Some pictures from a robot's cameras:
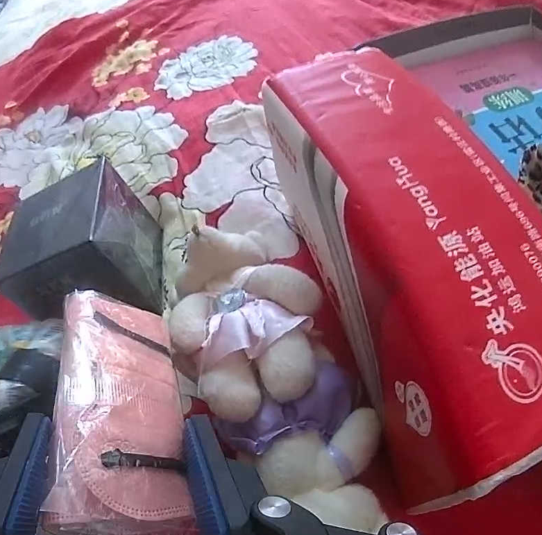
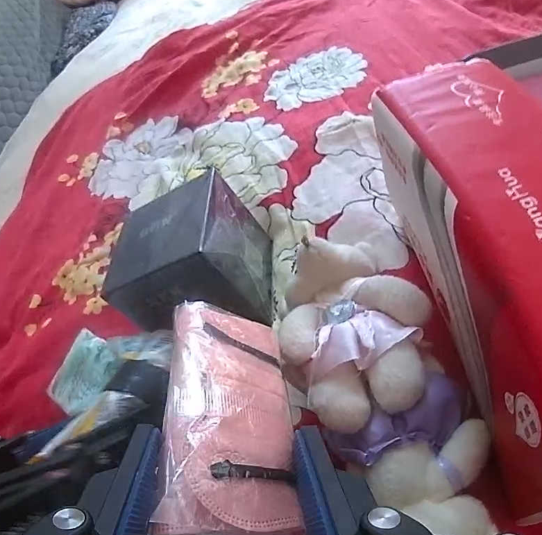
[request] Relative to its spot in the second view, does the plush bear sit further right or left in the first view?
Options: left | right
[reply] left
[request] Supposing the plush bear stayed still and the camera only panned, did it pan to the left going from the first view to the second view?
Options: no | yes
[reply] yes
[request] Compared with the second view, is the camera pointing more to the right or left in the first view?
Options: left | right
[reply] right
